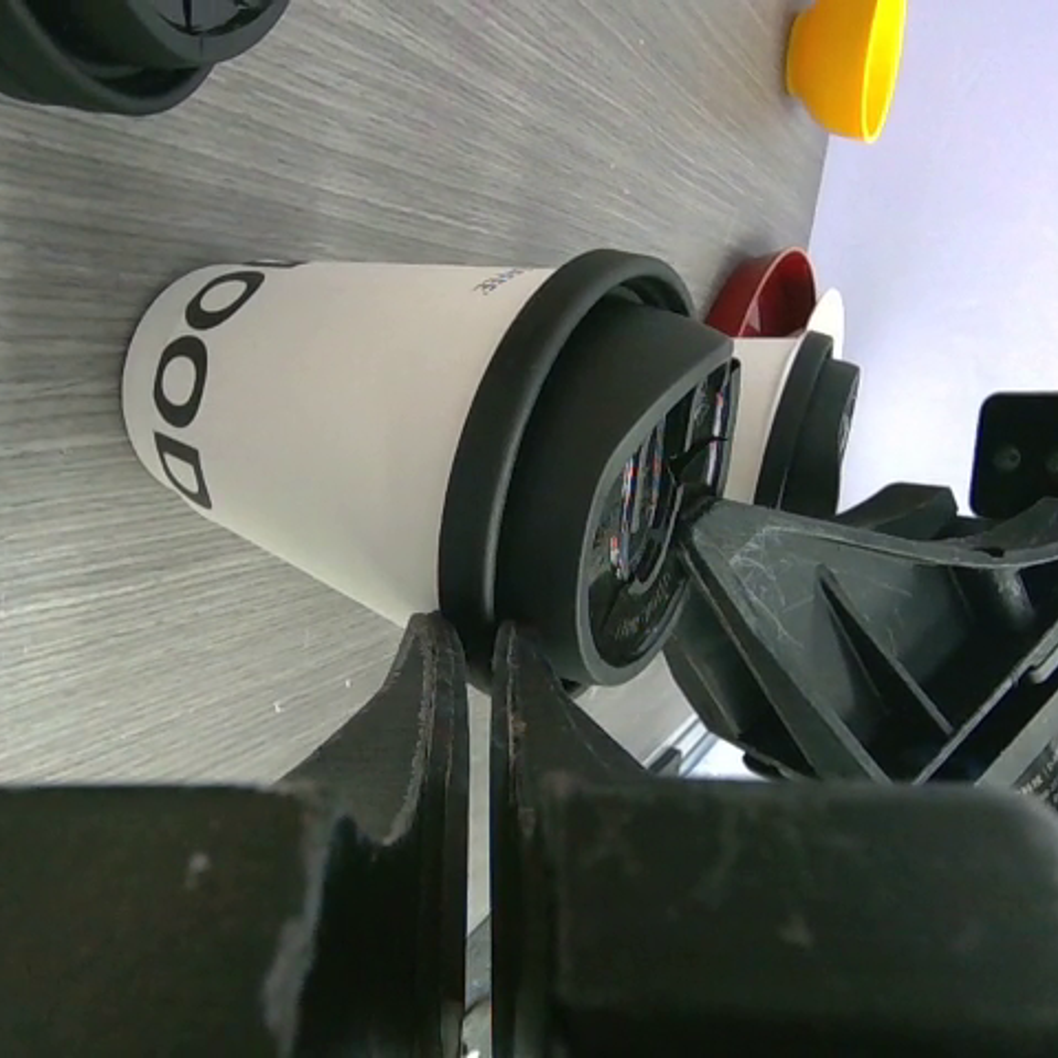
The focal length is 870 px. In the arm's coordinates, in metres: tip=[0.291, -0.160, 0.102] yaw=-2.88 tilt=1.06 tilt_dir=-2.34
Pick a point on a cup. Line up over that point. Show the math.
Cup: at (336, 441)
Going straight down, the gripper lands at: (370, 605)
Offset right in the picture ≈ 0.005 m (measured parallel to the ground, though from here the point appears left of the landing spot)
Offset up in the picture ≈ 0.029 m
Picture right, in the arm's axes = (cos(yaw), sin(yaw)) = (cos(-2.88), sin(-2.88)) = (-0.966, -0.259)
Picture up, in the arm's axes = (-sin(yaw), cos(yaw)) = (0.259, -0.966)
Move = offset right * picture right + offset up * picture up = 0.005 * (-0.966, -0.259) + 0.029 * (0.259, -0.966) = (0.003, -0.029) m
Goal = tip + move = (0.291, -0.160) + (0.003, -0.029) = (0.294, -0.189) m
Distance to move = sqrt(0.003^2 + (-0.029)^2) = 0.029 m
Lined up already (within 0.02 m)? 0.029 >= 0.02, so no
